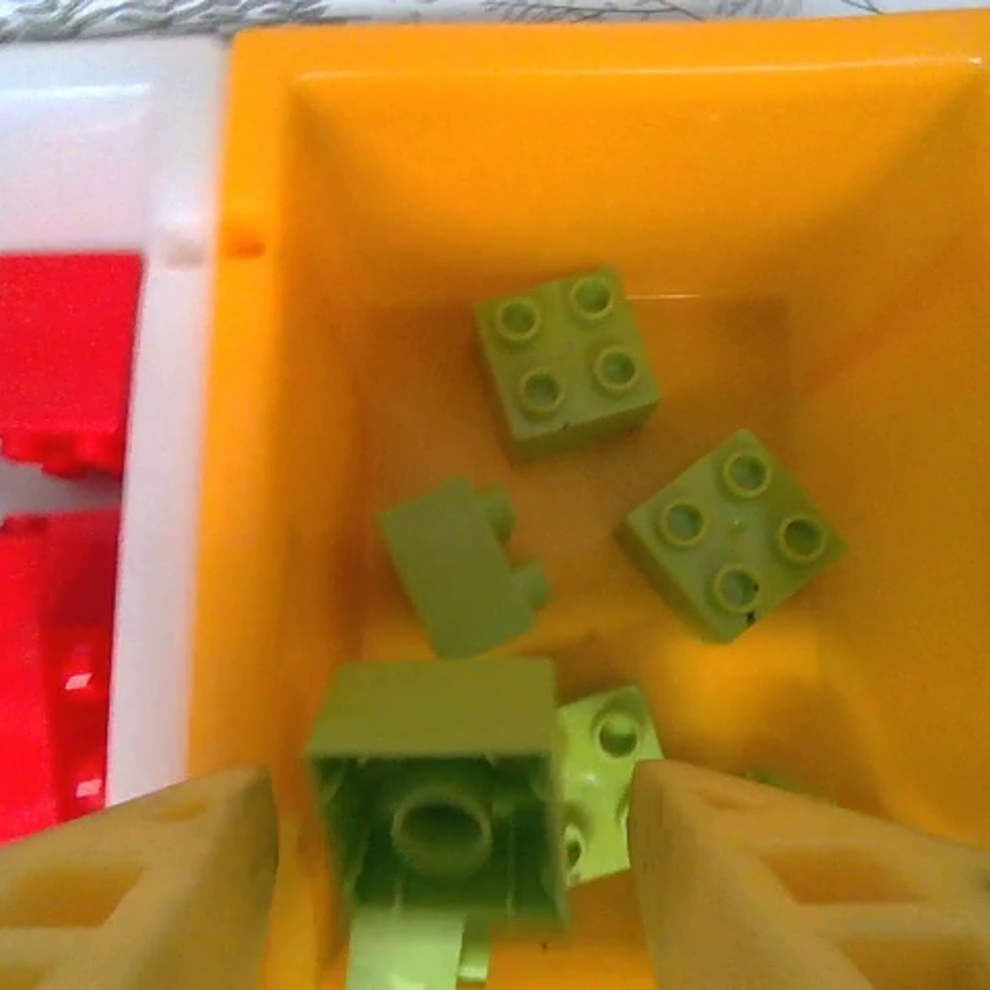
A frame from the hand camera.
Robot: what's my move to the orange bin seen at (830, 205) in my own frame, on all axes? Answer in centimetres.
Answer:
7.0 cm to the right, 5.8 cm up, 8.4 cm forward
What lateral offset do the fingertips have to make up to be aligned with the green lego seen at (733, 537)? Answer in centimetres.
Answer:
5.5 cm to the right
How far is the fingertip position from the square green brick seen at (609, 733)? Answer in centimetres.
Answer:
6.6 cm
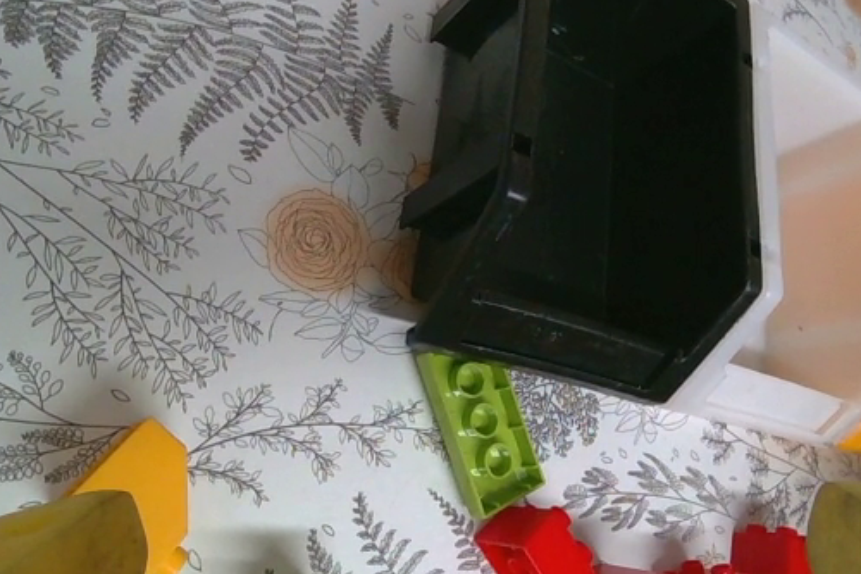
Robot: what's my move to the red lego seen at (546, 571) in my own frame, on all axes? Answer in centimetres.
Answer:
2.7 cm to the right, 12.1 cm down, 9.3 cm forward
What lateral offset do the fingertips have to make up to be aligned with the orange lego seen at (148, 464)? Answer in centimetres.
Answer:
8.4 cm to the left
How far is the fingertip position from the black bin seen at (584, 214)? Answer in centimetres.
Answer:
24.3 cm
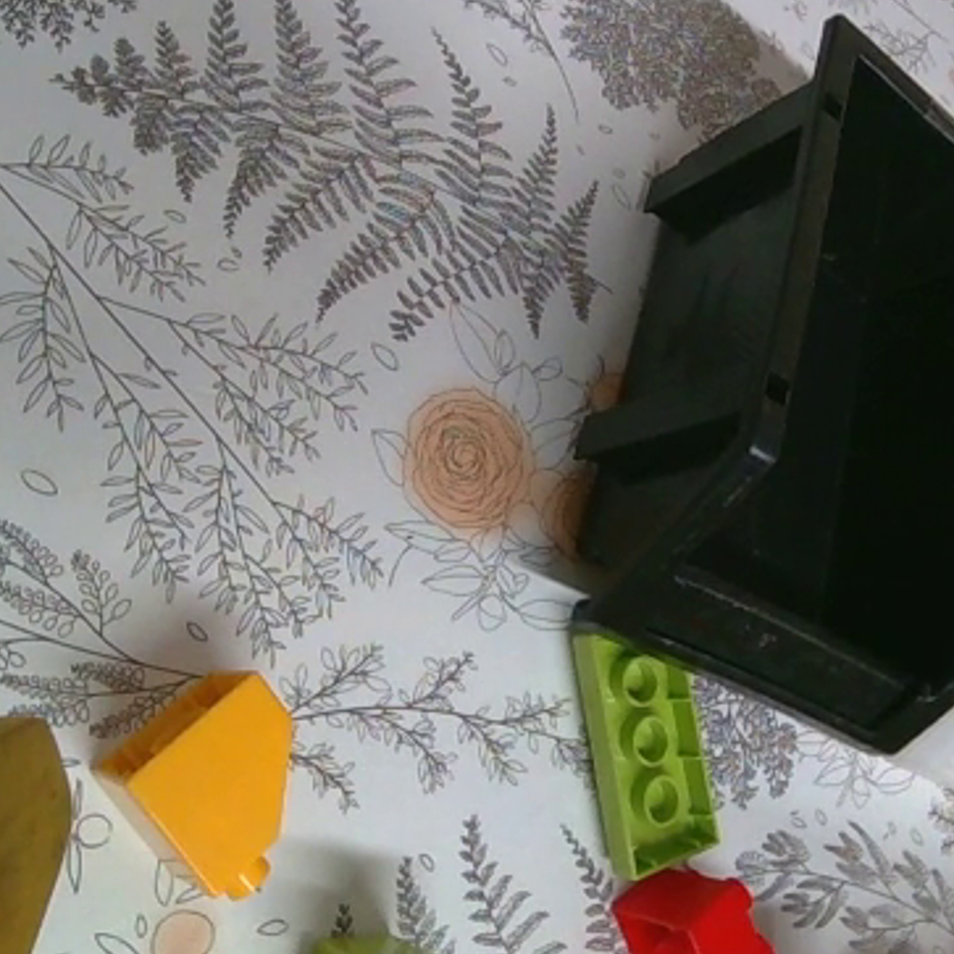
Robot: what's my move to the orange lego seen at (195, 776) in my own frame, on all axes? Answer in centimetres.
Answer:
7.0 cm to the left, 8.1 cm down, 7.3 cm forward
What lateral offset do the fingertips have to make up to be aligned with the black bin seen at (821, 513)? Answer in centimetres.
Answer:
9.0 cm to the right
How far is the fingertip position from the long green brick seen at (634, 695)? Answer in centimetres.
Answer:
20.1 cm
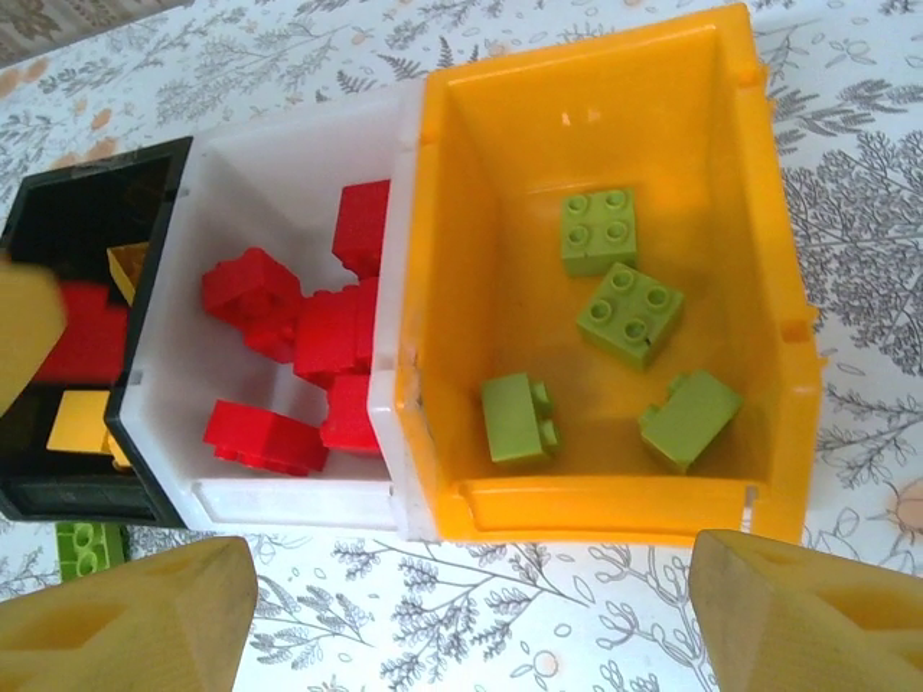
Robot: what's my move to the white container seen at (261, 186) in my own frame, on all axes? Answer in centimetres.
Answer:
10.4 cm to the left, 2.4 cm up, 22.6 cm forward
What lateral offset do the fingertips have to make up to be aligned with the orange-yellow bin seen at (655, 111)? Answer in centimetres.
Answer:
7.7 cm to the right
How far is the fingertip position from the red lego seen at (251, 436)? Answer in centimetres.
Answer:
16.5 cm
